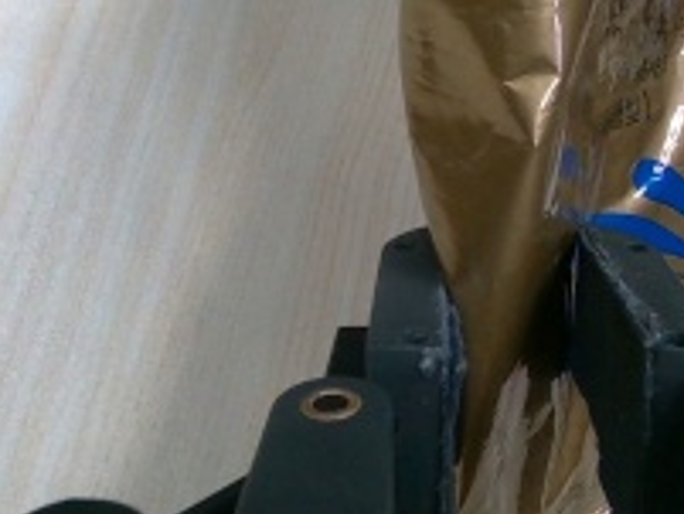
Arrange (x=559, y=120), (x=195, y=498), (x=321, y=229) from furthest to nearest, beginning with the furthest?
(x=321, y=229) > (x=195, y=498) > (x=559, y=120)

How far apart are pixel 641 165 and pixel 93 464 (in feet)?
0.338

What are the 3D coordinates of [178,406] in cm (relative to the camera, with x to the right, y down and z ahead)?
(-2.9, 2.7, 14.0)

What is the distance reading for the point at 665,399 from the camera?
69 millimetres

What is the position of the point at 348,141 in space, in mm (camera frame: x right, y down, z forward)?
(2, -26, 166)

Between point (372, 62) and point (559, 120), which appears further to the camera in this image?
point (372, 62)

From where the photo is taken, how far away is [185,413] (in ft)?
0.457

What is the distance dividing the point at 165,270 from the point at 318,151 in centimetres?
4.1

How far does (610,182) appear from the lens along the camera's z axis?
0.319ft

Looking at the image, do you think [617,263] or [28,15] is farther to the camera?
[28,15]

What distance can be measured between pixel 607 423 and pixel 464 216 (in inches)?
1.13

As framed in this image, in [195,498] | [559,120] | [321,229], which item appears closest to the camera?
[559,120]

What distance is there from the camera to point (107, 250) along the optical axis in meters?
0.150

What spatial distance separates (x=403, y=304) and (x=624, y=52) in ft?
0.144

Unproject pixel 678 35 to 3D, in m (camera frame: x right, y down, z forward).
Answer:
(0.046, -0.030, 0.095)

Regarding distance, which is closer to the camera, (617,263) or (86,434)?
(617,263)

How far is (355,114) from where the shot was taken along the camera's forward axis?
0.169 meters

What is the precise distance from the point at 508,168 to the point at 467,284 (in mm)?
14

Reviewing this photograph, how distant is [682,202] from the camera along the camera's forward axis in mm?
103

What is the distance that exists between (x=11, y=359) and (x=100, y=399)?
0.017 m

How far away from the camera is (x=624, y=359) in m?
0.075

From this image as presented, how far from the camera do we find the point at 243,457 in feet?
0.451

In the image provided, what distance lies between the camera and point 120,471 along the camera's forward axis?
13.4 centimetres
